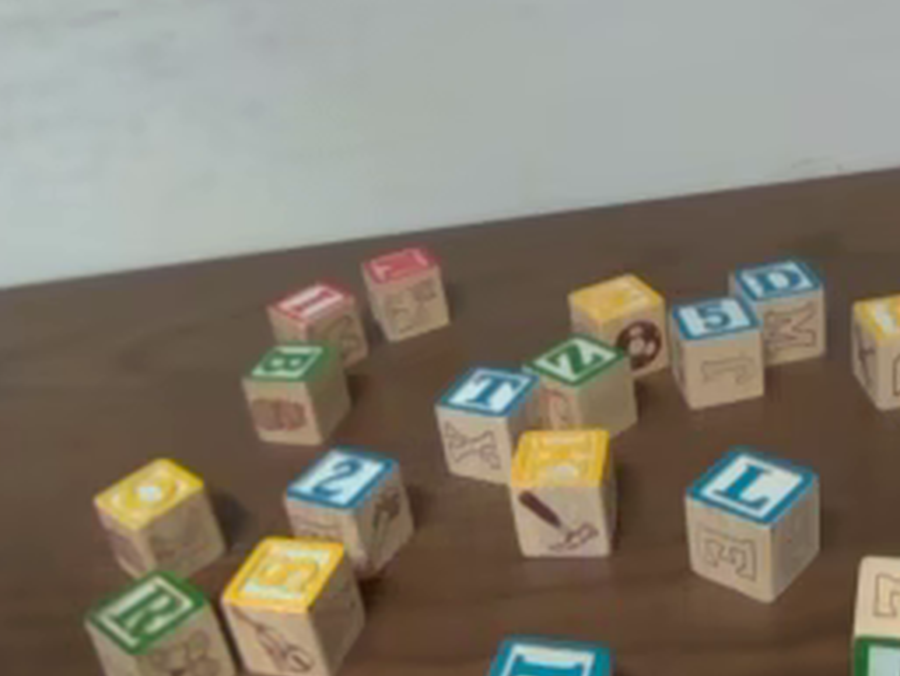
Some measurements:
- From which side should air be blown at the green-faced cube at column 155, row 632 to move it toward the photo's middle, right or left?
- left
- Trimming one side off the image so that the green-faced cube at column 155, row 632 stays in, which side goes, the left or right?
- right
